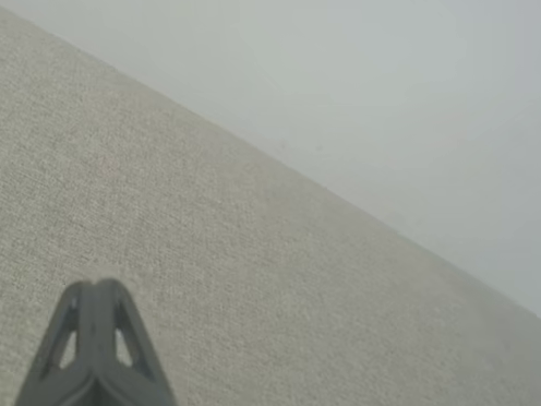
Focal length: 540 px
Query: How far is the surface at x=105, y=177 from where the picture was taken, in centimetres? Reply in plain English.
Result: It's roughly 28.6 cm from the lens.
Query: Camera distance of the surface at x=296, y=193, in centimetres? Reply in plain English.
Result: 44.0 cm or so.
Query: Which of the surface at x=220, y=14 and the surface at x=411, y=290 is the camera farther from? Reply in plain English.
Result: Farther: the surface at x=220, y=14
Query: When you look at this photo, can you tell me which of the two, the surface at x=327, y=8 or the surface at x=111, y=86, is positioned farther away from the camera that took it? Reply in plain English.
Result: The farther one is the surface at x=327, y=8.
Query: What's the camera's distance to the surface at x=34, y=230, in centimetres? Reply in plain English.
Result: Depth: 22.2 cm.
